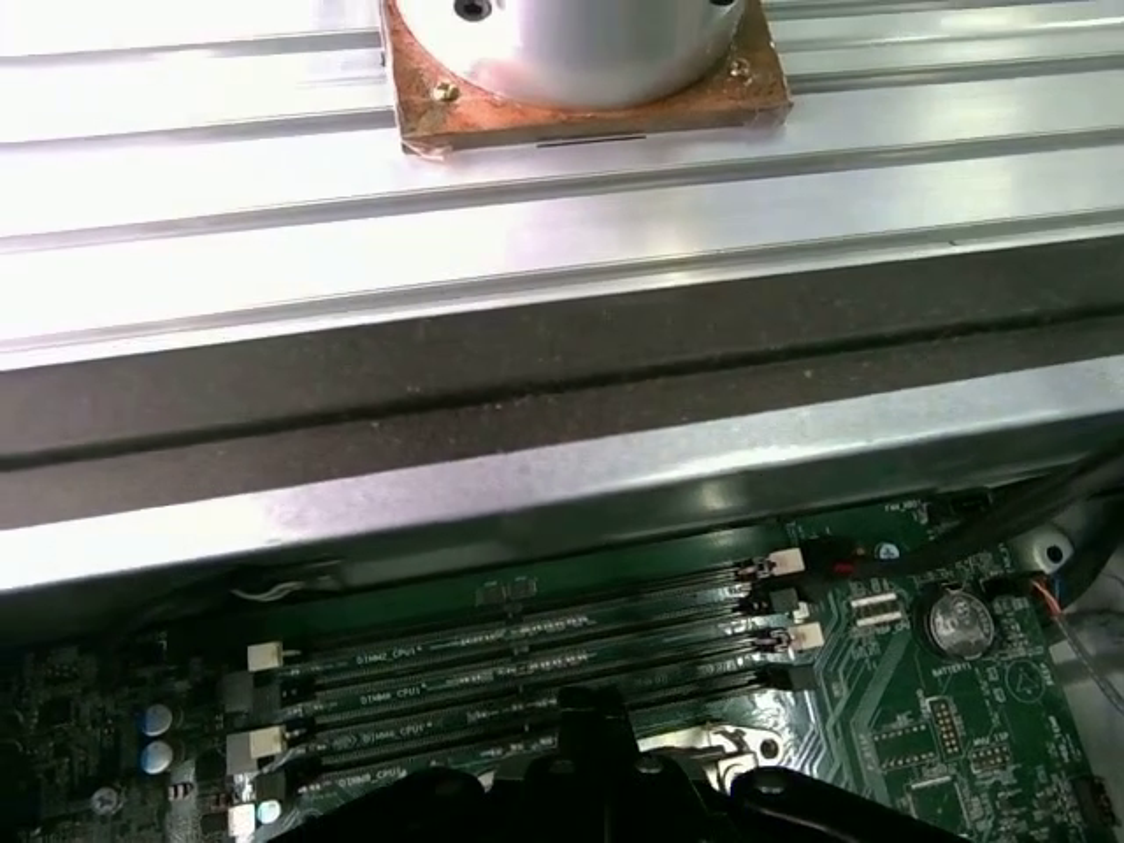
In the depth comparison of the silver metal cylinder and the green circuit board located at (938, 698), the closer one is the green circuit board.
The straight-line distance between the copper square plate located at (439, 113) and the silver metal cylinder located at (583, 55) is 58 mm.
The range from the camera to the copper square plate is 262 mm.
